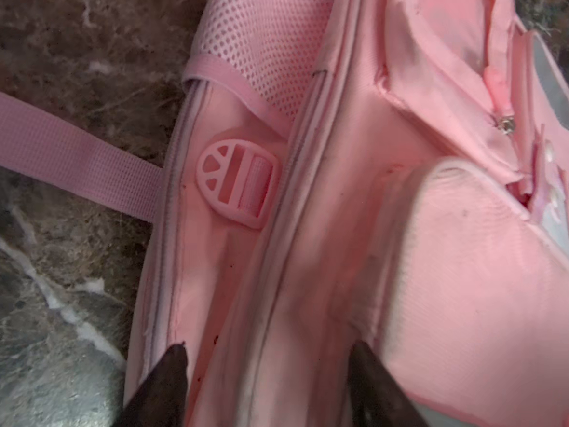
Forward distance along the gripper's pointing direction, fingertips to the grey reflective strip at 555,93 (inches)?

roughly 6.5 inches

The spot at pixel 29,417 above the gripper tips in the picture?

no

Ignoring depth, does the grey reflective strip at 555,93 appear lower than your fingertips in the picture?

no

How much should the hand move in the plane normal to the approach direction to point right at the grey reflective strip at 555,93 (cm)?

right 20.8 centimetres, then up 3.3 centimetres

